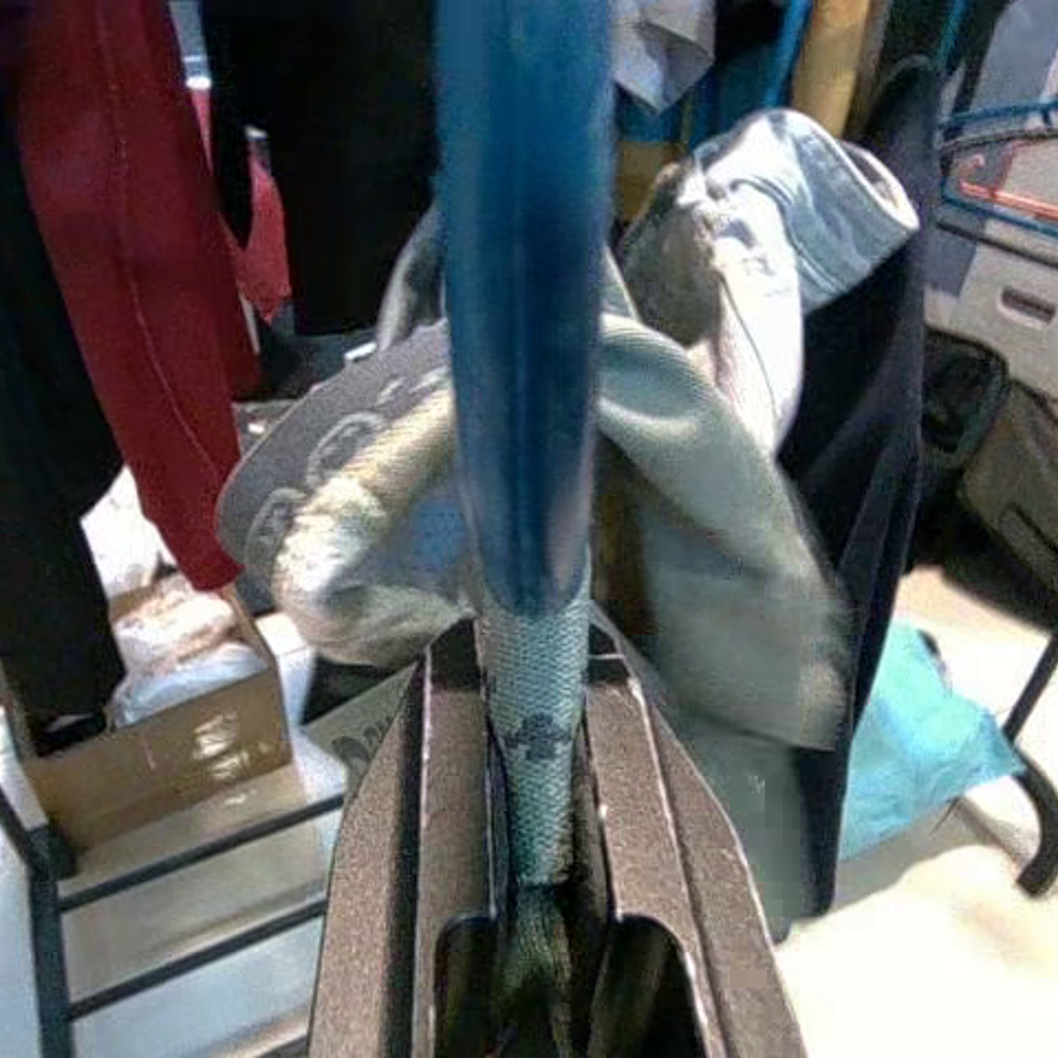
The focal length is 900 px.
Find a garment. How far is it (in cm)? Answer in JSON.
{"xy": [851, 450], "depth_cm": 42.3}
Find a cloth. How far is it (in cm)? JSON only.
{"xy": [752, 232], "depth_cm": 36.1}
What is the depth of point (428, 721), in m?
0.077
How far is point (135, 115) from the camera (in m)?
0.408
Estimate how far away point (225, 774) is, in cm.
103.6
